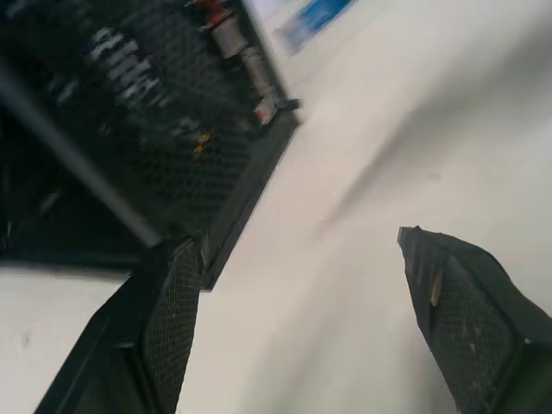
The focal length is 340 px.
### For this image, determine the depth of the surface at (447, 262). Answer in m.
0.075 metres

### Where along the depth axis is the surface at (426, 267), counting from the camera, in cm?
8.5 centimetres

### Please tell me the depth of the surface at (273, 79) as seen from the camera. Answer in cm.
28.9 centimetres

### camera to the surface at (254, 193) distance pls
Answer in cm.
26.0 centimetres

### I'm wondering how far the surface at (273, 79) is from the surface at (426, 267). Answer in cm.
24.2 centimetres

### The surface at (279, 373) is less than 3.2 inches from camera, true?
no

